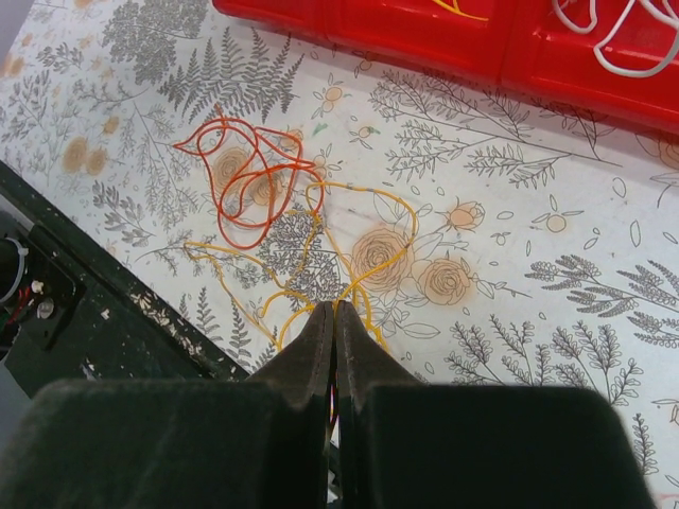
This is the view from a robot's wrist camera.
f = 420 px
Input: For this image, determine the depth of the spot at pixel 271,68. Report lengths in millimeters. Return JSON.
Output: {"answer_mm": 328}
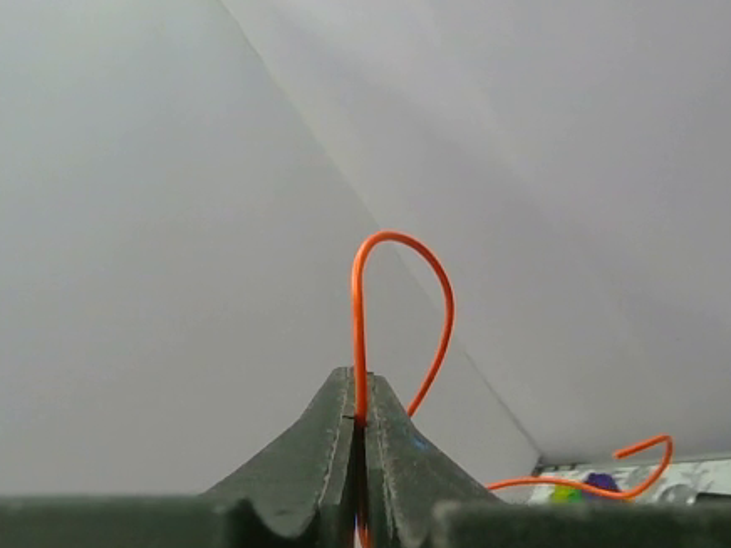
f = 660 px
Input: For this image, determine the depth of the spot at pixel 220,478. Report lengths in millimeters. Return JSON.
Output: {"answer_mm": 700}
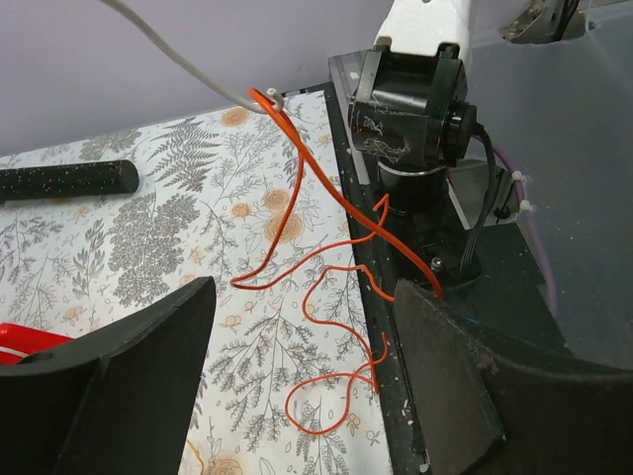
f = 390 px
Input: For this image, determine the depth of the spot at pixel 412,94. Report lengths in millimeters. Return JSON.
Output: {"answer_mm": 259}
